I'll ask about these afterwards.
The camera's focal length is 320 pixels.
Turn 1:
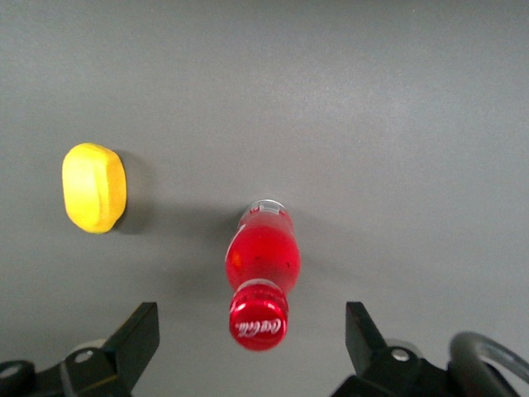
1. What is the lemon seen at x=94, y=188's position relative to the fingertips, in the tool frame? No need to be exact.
left 5 in, up 2 in and forward 5 in
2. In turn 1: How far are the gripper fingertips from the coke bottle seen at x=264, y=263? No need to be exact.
1 in
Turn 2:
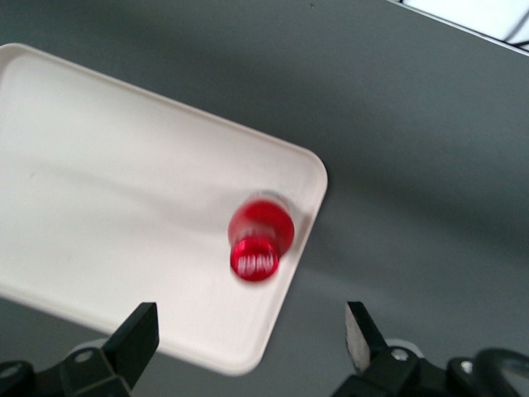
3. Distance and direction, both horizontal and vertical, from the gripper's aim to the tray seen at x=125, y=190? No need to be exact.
left 6 in and up 1 in
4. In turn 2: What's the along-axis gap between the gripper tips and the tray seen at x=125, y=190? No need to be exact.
8 in
